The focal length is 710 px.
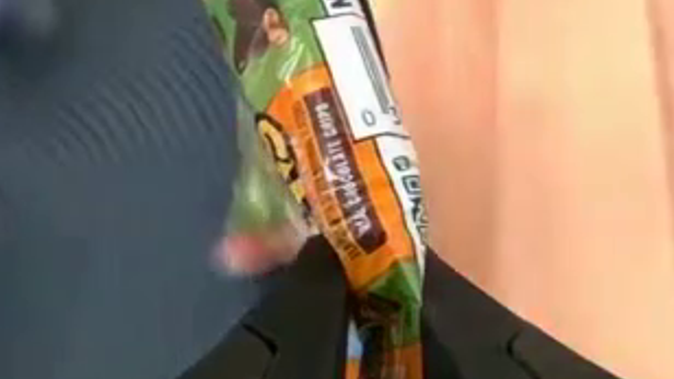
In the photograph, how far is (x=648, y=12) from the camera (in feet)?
0.69

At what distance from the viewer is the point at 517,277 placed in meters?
0.19

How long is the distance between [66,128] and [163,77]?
3.8cm

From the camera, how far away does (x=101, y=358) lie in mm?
203

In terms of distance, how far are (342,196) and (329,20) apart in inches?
0.99

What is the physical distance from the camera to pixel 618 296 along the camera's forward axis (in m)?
0.18

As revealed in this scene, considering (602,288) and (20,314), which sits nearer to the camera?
(602,288)

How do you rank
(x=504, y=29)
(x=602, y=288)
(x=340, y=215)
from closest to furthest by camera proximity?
(x=340, y=215) → (x=602, y=288) → (x=504, y=29)

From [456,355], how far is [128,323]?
0.510 ft

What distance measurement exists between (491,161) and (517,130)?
0.040 feet

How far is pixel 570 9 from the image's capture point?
0.22m

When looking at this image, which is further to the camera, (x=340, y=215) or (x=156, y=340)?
(x=156, y=340)

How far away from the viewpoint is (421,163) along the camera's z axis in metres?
0.21

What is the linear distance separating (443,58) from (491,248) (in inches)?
2.54

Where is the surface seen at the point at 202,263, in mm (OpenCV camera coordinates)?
(-40, 22, 208)

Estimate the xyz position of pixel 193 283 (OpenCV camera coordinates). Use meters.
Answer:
(-0.042, 0.027, 0.206)

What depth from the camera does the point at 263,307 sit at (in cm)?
8.1

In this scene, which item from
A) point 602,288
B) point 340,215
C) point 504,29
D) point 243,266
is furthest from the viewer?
point 504,29

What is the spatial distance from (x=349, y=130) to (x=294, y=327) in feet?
0.10

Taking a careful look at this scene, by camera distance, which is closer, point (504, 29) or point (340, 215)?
point (340, 215)

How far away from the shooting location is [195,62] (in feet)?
0.80

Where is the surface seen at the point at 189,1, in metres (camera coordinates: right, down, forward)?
(-0.055, -0.070, 0.257)

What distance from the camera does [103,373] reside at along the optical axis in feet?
0.66
